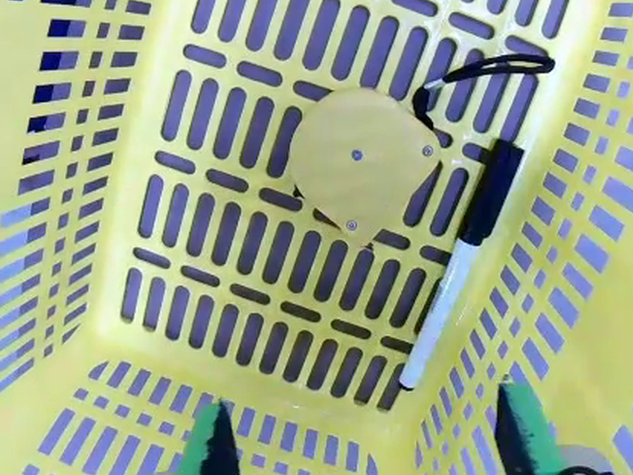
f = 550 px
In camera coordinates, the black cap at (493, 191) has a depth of 24.3 cm.
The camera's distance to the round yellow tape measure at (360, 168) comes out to 23.3 cm.
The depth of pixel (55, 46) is 17.3 cm.
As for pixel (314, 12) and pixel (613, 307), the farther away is pixel (314, 12).
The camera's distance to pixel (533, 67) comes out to 22.0 cm.
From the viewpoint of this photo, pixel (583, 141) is 20.9 cm away.
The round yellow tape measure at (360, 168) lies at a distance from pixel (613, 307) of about 11.8 cm.
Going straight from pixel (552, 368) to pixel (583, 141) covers 9.4 cm.
